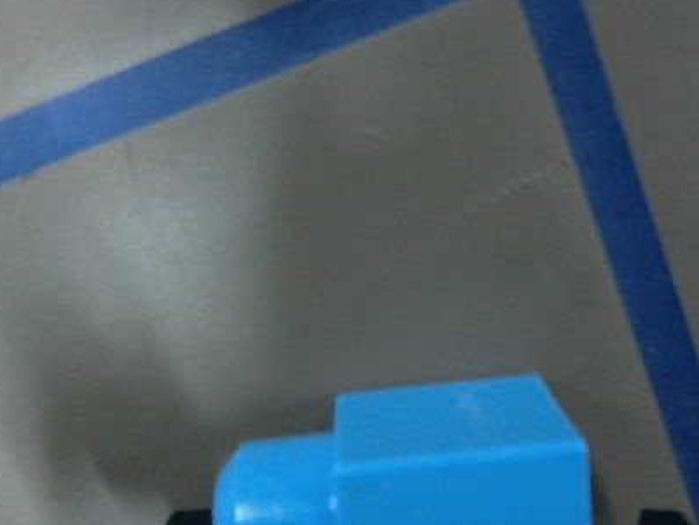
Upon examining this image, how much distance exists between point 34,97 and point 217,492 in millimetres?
73

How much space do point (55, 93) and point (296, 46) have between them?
1.65 inches

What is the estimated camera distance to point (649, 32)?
5.42 inches

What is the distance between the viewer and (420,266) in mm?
145

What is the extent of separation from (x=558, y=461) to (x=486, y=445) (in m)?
0.011

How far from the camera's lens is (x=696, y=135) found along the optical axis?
0.141m

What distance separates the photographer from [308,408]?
151 millimetres

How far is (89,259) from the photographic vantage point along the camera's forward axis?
145 mm

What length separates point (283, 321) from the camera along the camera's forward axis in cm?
14.7

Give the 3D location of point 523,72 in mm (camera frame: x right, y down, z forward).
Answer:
(30, -33, 139)

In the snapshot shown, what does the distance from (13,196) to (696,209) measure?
0.121 m

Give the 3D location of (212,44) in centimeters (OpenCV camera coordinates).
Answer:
(-2.3, -3.7, 13.7)

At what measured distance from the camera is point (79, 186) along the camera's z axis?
14.2cm

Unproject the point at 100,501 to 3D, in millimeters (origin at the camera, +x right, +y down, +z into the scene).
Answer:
(-46, 45, 154)

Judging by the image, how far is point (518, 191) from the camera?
143mm

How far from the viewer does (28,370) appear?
14.9 cm

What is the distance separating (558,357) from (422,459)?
1.66 inches

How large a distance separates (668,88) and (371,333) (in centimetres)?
6.8
